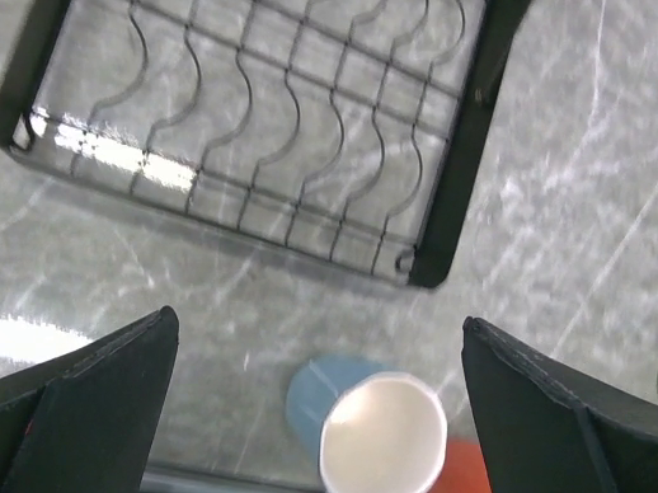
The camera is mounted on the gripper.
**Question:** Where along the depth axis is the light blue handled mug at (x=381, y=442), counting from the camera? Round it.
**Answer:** 32 centimetres from the camera.

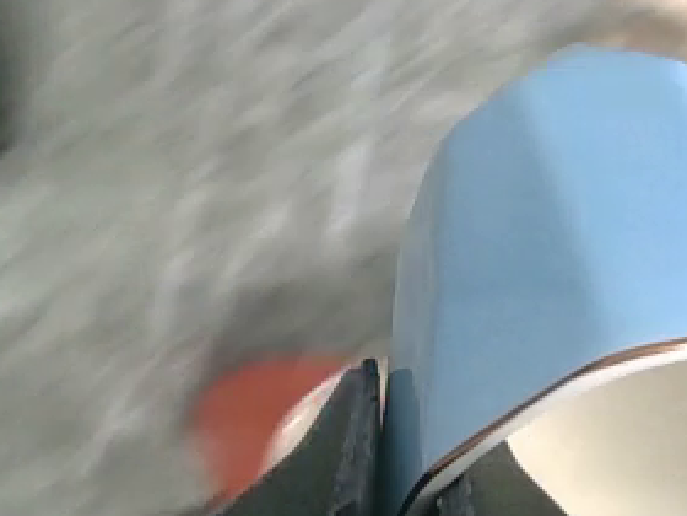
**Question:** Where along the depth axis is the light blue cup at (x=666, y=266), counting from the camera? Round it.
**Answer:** 11 centimetres from the camera.

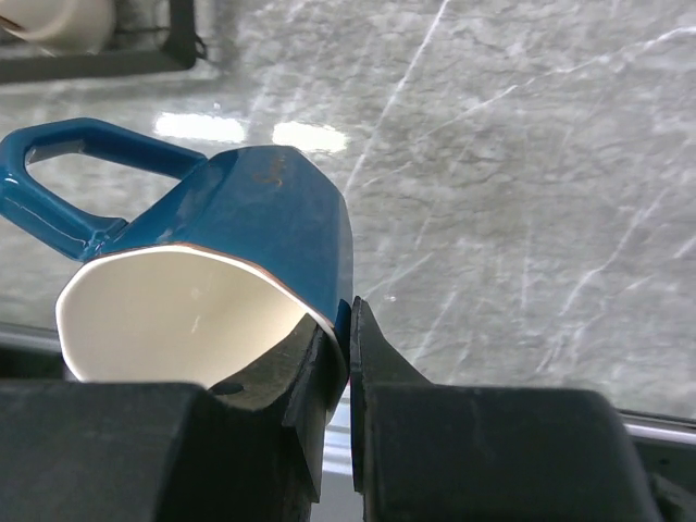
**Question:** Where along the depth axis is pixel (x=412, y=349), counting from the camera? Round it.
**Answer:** 39 centimetres from the camera.

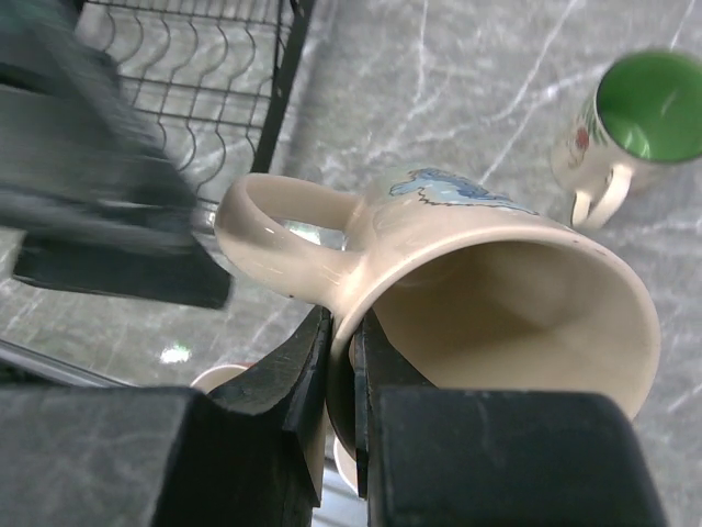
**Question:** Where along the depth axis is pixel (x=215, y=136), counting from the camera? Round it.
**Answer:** 49 centimetres from the camera.

